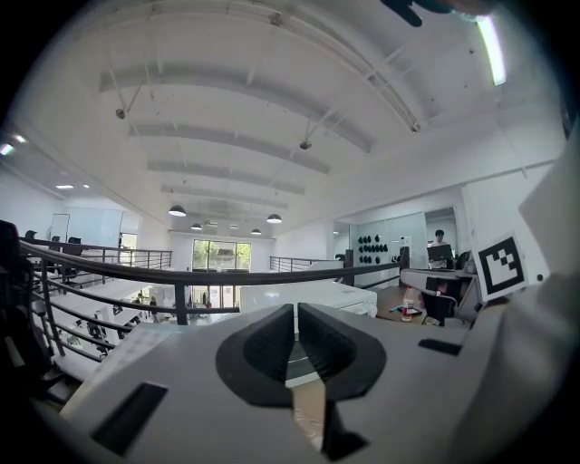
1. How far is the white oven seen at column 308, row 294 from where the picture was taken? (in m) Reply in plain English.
Looks like 0.43 m.
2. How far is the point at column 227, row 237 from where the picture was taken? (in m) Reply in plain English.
Looks like 5.99 m.
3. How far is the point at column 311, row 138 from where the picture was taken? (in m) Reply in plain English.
Looks like 2.67 m.
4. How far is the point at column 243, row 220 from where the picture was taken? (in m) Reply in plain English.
Looks like 6.39 m.
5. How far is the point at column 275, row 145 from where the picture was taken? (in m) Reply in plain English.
Looks like 3.01 m.
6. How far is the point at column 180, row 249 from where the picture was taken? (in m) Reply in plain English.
Looks like 5.33 m.
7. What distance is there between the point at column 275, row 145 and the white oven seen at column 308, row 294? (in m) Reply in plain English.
Looks like 3.54 m.
